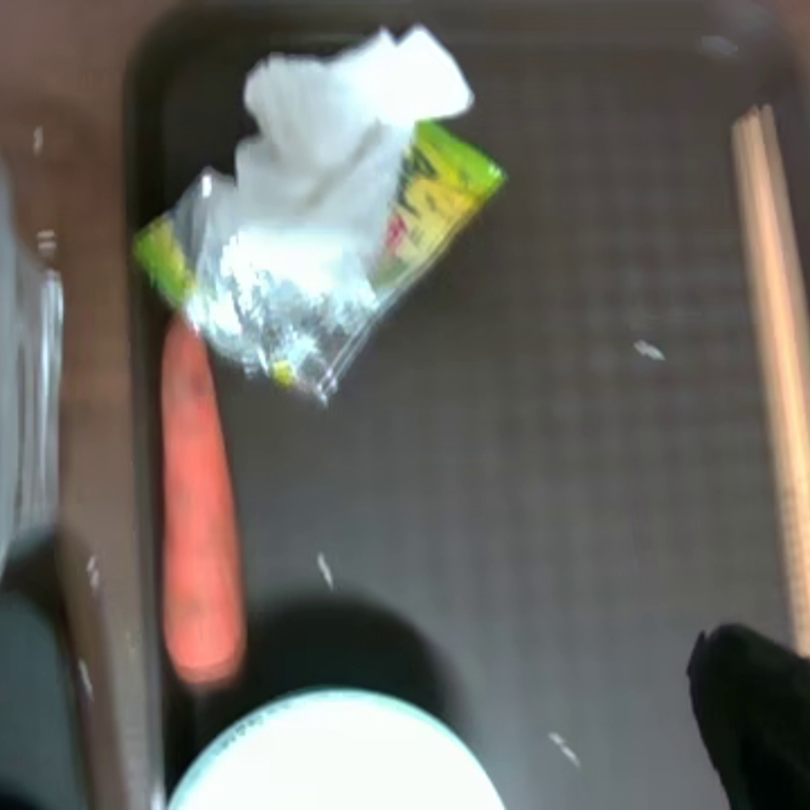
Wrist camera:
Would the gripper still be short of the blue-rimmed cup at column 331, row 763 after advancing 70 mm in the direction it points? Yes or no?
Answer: yes
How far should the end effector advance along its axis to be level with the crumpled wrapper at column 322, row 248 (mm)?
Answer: 207 mm
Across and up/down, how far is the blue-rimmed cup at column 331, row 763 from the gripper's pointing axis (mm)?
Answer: left: 5 mm, down: 152 mm
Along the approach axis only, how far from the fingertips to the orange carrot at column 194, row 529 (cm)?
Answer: 14.8 cm
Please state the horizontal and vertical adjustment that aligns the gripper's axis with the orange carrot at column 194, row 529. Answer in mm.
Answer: left: 55 mm, down: 85 mm
